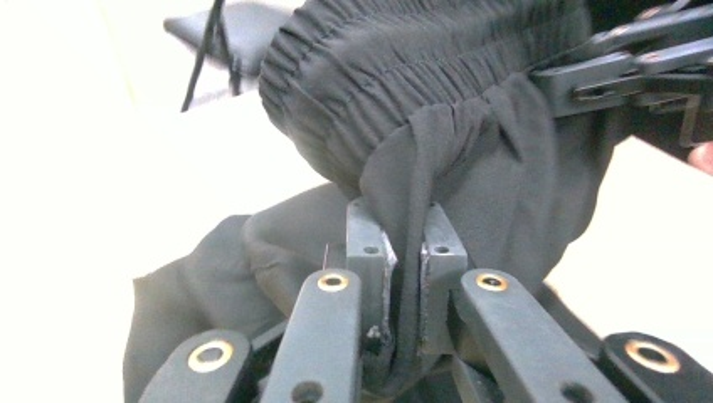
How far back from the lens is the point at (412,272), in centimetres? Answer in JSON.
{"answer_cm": 8.7}
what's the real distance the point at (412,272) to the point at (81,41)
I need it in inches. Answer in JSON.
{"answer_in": 59.2}
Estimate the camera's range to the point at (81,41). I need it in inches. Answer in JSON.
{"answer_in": 45.9}
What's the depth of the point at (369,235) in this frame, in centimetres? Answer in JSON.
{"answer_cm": 9.0}
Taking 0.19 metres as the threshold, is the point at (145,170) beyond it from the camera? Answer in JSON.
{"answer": true}
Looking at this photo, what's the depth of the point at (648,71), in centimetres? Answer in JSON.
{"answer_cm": 16.2}
